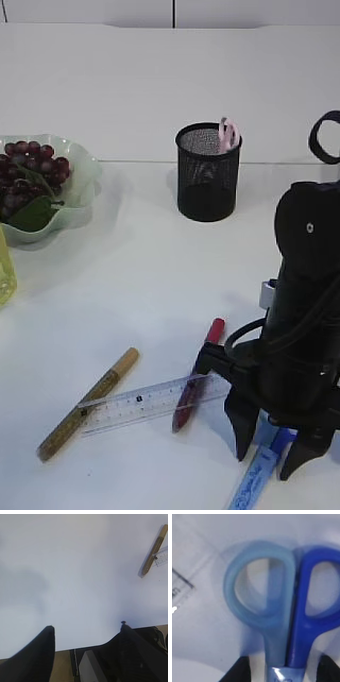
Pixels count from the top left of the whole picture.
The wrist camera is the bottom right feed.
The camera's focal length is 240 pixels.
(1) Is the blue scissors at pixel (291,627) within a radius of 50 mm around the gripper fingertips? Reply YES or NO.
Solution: YES
